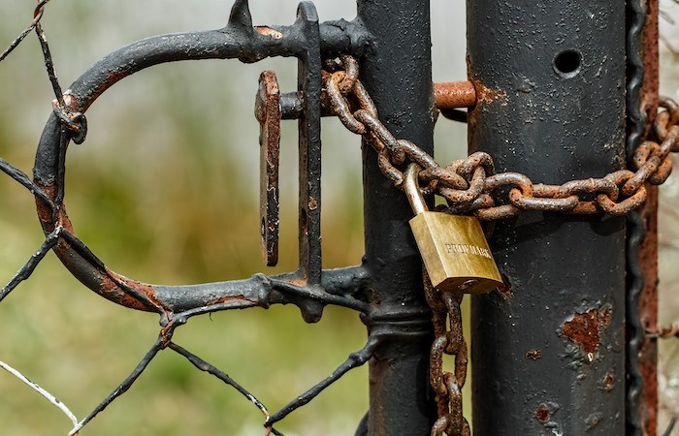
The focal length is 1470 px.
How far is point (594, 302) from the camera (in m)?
0.720
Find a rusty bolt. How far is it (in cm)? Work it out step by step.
Pixel: (454, 95)
Edges: (434, 95), (475, 94)
Apparent span = sqrt((475 - 434)^2 + (95 - 94)^2) = 41 px
Physical span ≈ 2.0 cm
Distance = focal length * physical span / apparent span = 1470 * 2.0 / 41 = 71.7 cm
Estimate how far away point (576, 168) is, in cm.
70.6
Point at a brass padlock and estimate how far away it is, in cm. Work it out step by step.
Pixel: (451, 245)
Edges: (405, 171), (485, 292)
Apparent span = sqrt((485 - 405)^2 + (292 - 171)^2) = 145 px
Physical span ≈ 6.7 cm
Distance = focal length * physical span / apparent span = 1470 * 6.7 / 145 = 67.9 cm
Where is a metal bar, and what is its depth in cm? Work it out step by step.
Pixel: (311, 147)
Edges: (308, 2), (314, 284)
Apparent span = sqrt((314 - 308)^2 + (284 - 2)^2) = 282 px
Physical span ≈ 13.1 cm
Distance = focal length * physical span / apparent span = 1470 * 13.1 / 282 = 68.3 cm
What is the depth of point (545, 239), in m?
0.707
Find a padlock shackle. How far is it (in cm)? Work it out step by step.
Pixel: (414, 189)
Edges: (409, 165), (418, 214)
Apparent span = sqrt((418 - 409)^2 + (214 - 165)^2) = 50 px
Physical span ≈ 2.3 cm
Distance = focal length * physical span / apparent span = 1470 * 2.3 / 50 = 67.6 cm
